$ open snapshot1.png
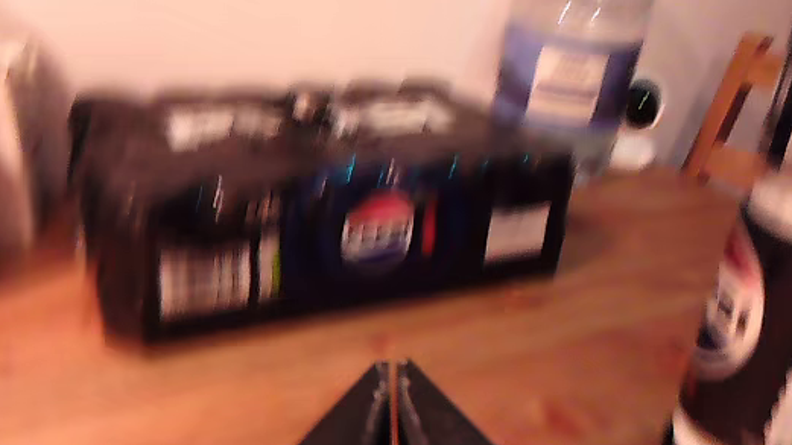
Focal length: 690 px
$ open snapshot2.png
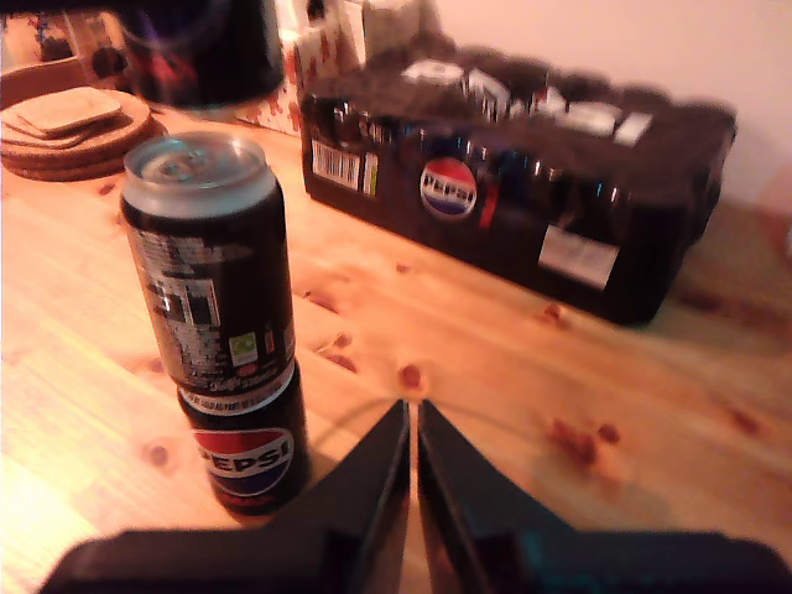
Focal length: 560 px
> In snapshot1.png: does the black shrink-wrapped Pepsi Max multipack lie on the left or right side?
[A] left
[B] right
A
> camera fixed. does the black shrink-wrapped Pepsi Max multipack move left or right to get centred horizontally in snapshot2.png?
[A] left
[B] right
A
